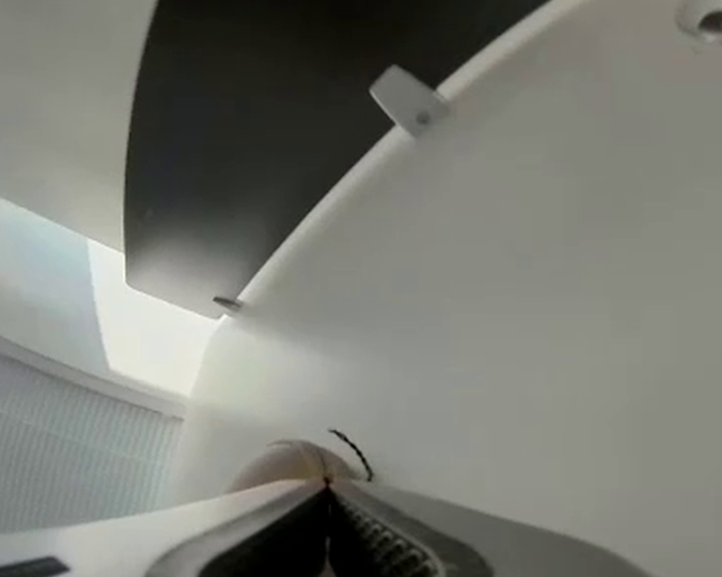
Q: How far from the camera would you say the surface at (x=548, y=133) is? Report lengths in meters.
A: 0.14 m, roughly.
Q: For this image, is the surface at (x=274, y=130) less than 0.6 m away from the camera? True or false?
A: true
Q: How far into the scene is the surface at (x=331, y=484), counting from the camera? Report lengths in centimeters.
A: That's 9 cm.
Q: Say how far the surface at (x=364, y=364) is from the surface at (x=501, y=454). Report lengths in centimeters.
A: About 10 cm, straight-line.
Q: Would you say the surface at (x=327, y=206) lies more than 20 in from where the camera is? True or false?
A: false
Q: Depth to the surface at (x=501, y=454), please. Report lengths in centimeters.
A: Its depth is about 9 cm.
